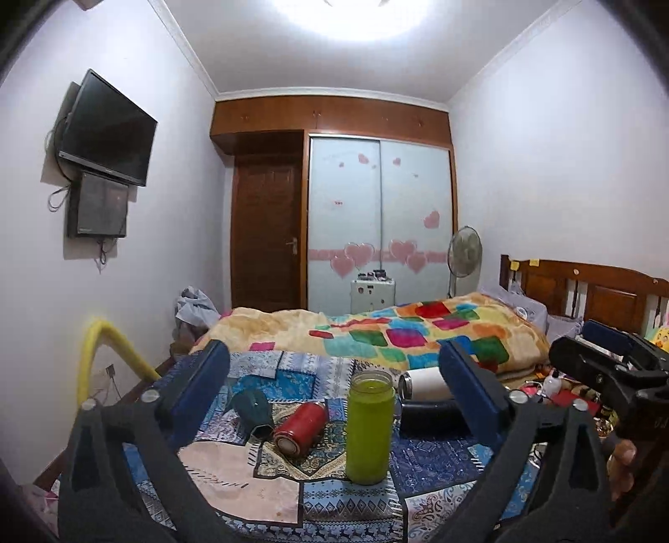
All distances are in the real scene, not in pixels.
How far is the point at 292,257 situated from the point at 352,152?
1.343 meters

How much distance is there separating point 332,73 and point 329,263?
1815 mm

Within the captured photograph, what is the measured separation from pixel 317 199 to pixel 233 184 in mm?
1216

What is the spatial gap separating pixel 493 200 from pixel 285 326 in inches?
72.30

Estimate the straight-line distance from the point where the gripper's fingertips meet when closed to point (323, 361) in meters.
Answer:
0.671

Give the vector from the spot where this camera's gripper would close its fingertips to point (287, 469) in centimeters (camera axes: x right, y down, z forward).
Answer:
(-7.2, 27.1, 16.8)

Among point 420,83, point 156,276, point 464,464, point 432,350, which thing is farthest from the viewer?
point 420,83

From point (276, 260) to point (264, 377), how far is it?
2.303 meters

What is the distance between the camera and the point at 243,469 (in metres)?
0.289

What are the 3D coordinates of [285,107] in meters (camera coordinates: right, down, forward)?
(-0.489, -1.604, 2.157)

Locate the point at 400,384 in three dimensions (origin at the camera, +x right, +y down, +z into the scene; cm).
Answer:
(14.8, 25.9, 52.0)

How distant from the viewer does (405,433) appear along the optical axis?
39.5cm

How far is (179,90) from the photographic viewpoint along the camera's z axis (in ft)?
4.430

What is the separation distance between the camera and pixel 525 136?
1.213 m

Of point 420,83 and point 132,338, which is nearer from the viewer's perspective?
point 132,338

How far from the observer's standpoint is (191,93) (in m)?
1.549

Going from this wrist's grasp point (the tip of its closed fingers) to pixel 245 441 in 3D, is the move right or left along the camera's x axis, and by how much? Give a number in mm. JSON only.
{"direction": "left", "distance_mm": 158}

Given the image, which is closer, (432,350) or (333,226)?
(432,350)

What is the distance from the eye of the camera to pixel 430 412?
0.383 metres

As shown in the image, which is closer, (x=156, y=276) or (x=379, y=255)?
(x=156, y=276)

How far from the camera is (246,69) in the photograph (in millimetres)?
1690

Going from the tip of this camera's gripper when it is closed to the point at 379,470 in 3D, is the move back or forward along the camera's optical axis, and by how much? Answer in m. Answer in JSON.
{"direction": "forward", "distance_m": 0.145}

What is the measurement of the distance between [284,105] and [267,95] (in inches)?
9.11

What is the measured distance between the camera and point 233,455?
0.318 m

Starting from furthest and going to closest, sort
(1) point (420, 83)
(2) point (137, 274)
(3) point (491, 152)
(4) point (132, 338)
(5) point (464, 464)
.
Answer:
1. (1) point (420, 83)
2. (3) point (491, 152)
3. (2) point (137, 274)
4. (4) point (132, 338)
5. (5) point (464, 464)

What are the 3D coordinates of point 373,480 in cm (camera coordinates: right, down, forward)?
(5.5, 30.4, 27.3)

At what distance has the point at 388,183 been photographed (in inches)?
91.72
